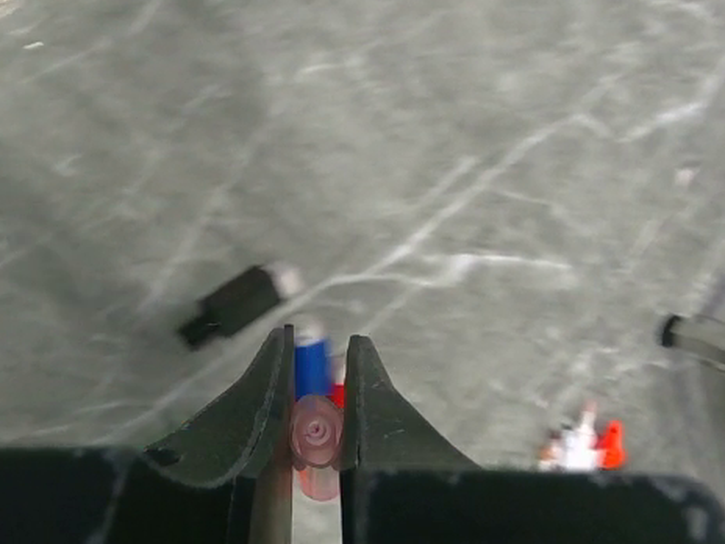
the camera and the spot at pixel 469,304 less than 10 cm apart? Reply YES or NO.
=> NO
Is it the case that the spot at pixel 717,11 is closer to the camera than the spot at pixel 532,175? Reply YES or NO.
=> NO
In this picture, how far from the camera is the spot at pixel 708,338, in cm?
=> around 38.7 cm
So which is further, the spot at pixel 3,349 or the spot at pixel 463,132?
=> the spot at pixel 463,132
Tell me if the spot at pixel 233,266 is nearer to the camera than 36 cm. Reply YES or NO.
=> YES
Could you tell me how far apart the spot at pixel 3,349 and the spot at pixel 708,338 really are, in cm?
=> around 38.8 cm
